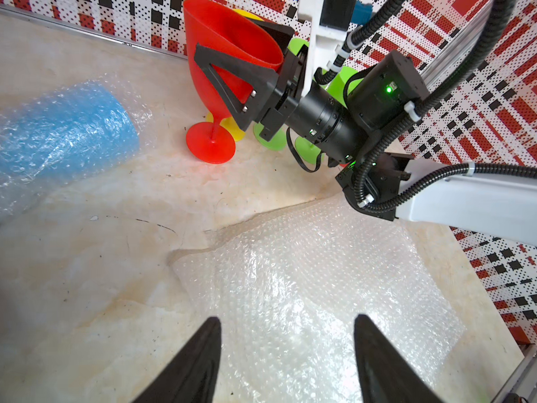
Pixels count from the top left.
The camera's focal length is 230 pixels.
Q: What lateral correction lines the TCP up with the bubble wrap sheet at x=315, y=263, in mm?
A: Right: 47 millimeters.
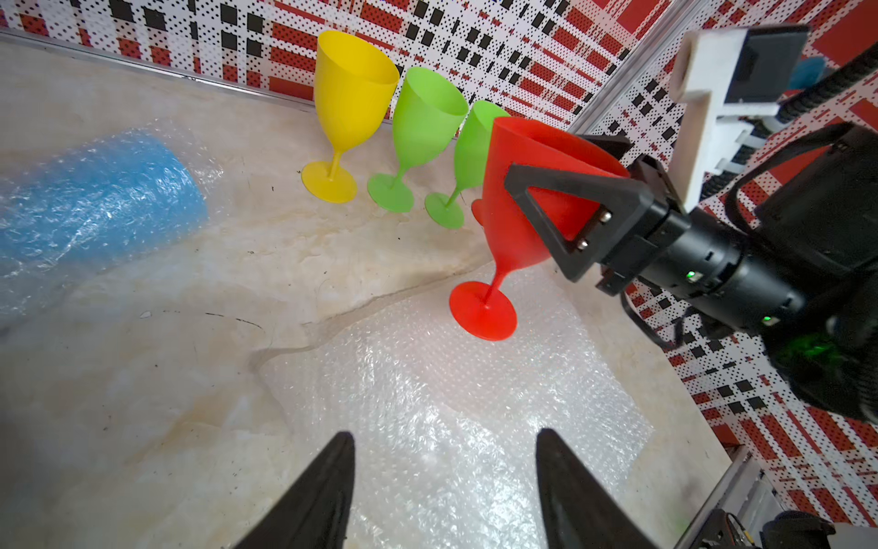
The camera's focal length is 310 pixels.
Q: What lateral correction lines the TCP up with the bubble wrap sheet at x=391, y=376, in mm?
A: Left: 55 millimeters.
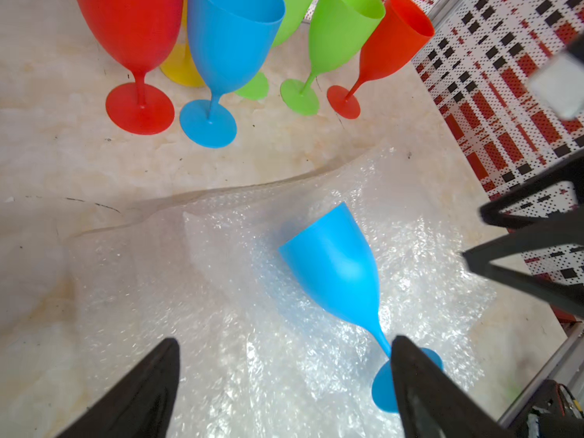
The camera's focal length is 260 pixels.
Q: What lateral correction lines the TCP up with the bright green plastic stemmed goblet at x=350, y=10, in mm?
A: Right: 77 millimeters.
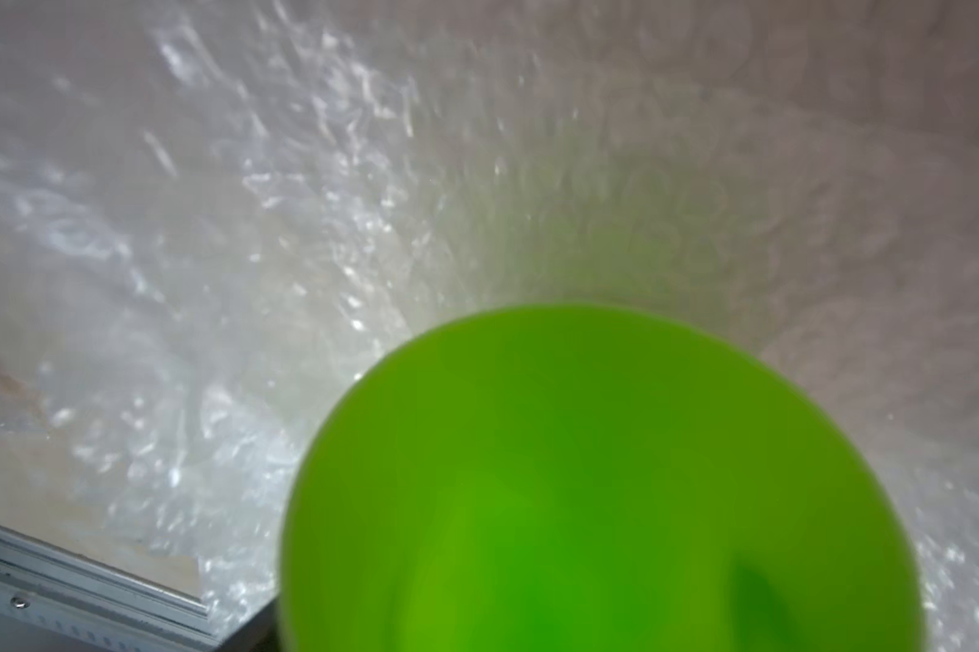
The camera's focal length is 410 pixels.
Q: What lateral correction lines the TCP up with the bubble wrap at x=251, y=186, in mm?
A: Left: 69 millimeters.
